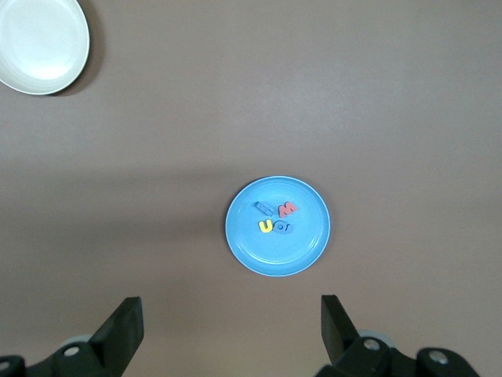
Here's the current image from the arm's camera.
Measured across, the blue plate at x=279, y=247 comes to 20 cm.
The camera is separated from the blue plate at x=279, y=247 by 60 cm.
